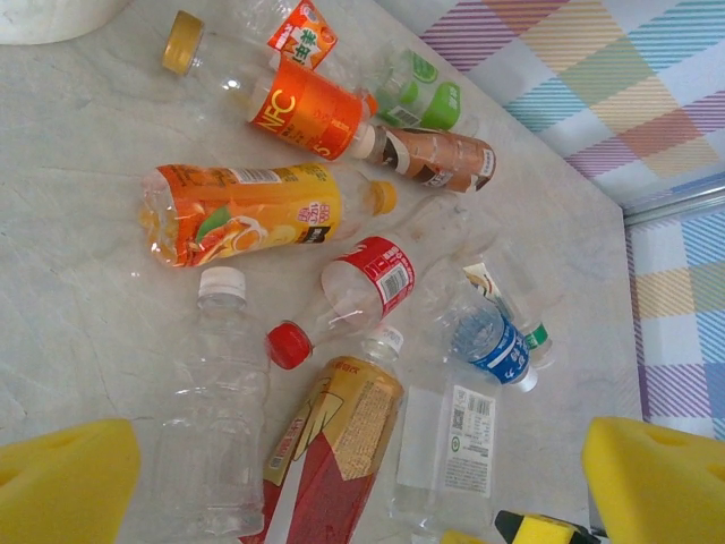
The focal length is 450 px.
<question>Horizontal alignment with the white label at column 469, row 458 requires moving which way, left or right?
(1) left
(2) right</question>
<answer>(2) right</answer>
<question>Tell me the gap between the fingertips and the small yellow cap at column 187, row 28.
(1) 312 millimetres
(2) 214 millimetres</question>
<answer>(1) 312 millimetres</answer>
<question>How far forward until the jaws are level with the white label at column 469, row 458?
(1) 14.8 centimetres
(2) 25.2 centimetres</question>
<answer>(2) 25.2 centimetres</answer>
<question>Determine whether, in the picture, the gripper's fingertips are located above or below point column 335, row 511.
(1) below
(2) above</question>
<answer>(2) above</answer>
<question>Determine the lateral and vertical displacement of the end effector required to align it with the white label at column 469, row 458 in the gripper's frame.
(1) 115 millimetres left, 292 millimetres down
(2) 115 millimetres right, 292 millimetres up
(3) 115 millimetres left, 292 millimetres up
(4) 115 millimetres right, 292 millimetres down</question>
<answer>(4) 115 millimetres right, 292 millimetres down</answer>
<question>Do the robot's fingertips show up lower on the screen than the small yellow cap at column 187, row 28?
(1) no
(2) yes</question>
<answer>(2) yes</answer>
